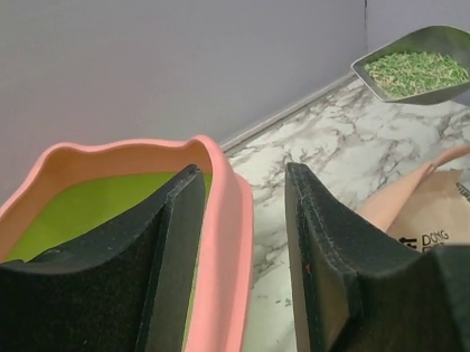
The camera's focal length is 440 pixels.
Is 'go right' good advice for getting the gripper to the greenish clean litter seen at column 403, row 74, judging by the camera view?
Yes
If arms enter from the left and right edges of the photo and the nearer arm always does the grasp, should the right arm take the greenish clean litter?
Yes
